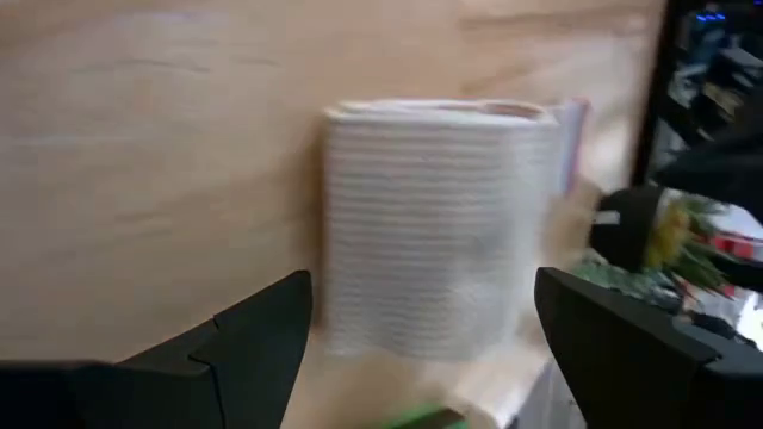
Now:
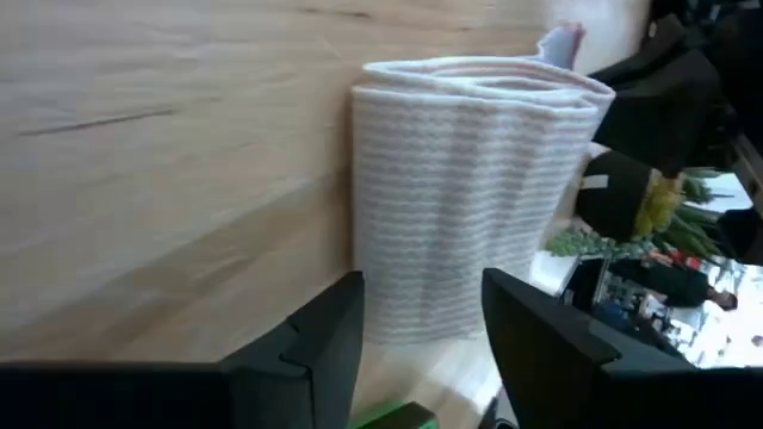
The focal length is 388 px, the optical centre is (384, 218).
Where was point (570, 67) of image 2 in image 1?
[575, 125]
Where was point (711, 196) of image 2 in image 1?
[719, 231]
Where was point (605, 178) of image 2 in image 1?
[616, 214]
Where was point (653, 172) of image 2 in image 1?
[660, 206]
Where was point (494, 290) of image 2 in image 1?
on the gripper
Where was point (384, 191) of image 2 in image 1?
moved
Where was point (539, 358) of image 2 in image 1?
on the gripper
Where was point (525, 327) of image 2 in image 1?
on the gripper
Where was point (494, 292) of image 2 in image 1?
on the gripper
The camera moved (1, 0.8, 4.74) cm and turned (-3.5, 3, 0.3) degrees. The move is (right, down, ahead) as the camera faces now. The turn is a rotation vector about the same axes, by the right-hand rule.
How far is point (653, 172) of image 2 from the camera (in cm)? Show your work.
Match in image 1: (660, 206)
Lens distortion: small
Corrected for the turn = (660, 206) rotated by (3.5, -3, -0.3) degrees = (631, 182)
Shift in x = 631 - 653 = -22 px
Pixels from centre = 631 - 384 = 247 px
Depth = (focal length · move right - pixels from centre · move ahead) / shift = (388 · 1 - 247 · 4.74) / (-22) = (388 - 1170.78) / (-22) = -782.78 / (-22) = 35.6 cm
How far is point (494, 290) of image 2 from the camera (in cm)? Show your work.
Match in image 1: it moves with the camera, so can't triangulate
Depth by eye ≈ 9.2 cm
